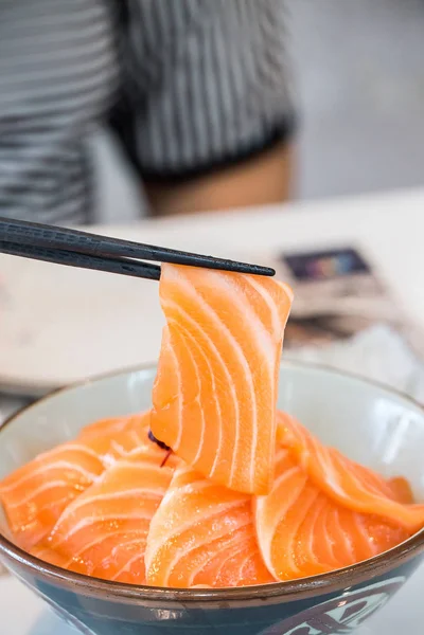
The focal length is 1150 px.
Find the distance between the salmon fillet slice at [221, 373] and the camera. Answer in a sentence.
The distance between the lens and the salmon fillet slice at [221, 373] is 403 mm.
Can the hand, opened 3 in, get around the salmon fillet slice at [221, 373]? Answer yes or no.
Yes
